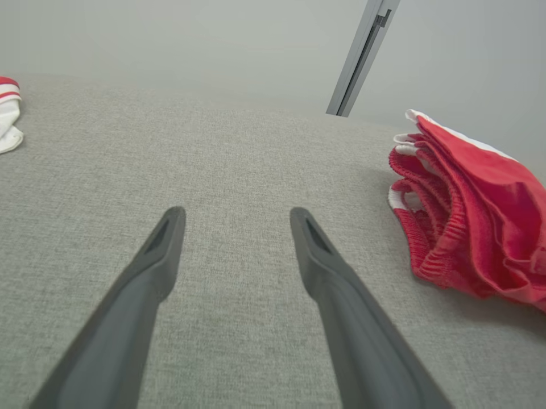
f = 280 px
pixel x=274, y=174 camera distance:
0.250 meters
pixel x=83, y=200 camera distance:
0.180 meters
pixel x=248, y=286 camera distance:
0.165 meters
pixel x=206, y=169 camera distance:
0.233 meters
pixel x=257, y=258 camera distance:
0.180 meters
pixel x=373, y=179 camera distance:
0.282 meters
